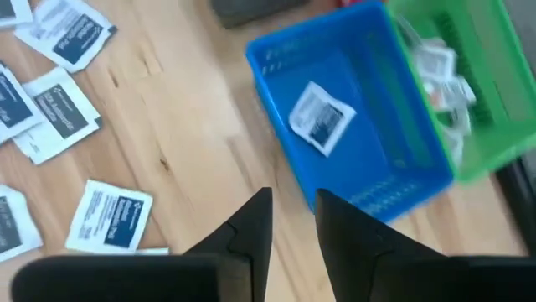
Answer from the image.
Prompt: Find the white packet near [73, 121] in the image. Is the blue plastic bin near [383, 170] to the right or left of it?
Response: right

Prompt: Taking the white packet as the starting point, is the blue plastic bin near [383, 170] up or down in the frame?
Response: down

